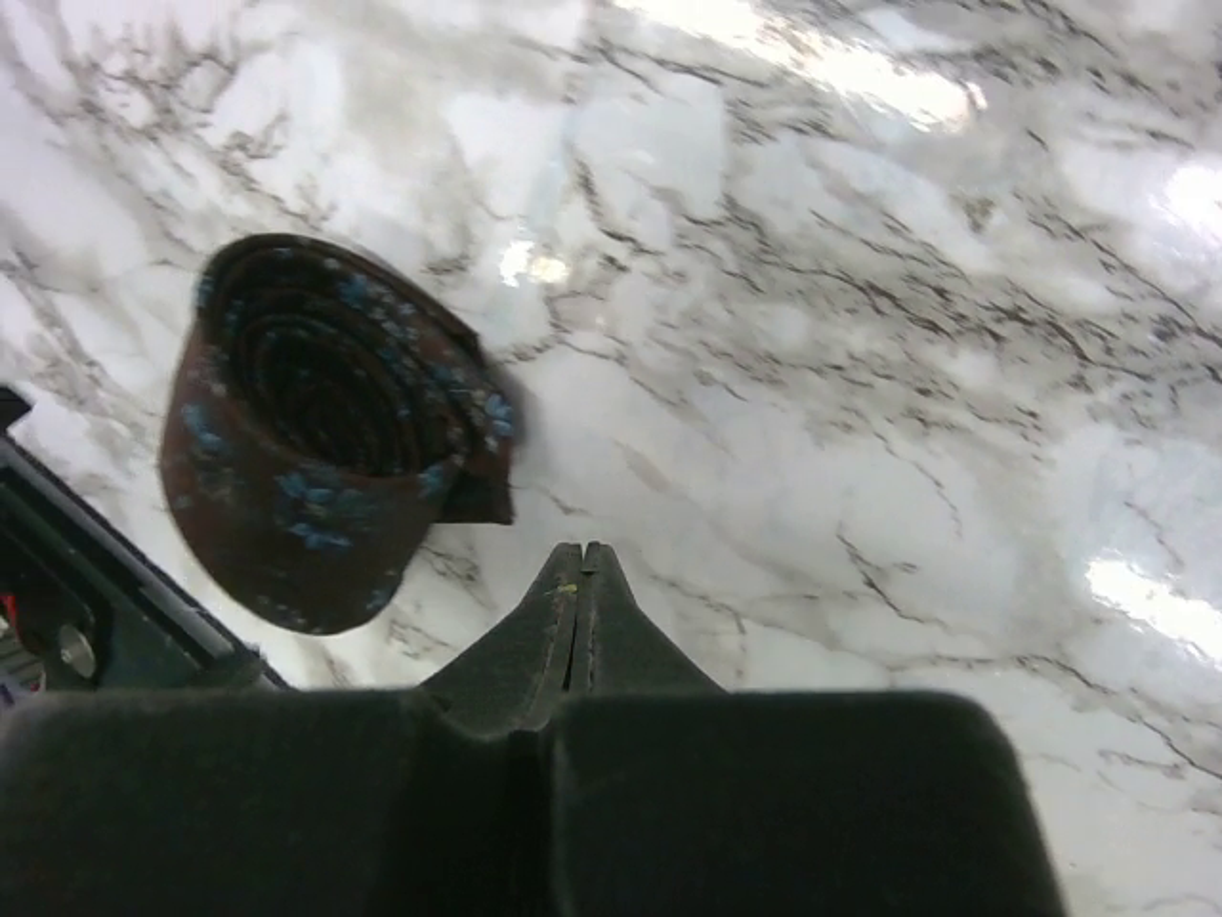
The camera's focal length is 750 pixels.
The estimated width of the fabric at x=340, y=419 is 8.9 cm.
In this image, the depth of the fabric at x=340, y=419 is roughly 21.7 cm.
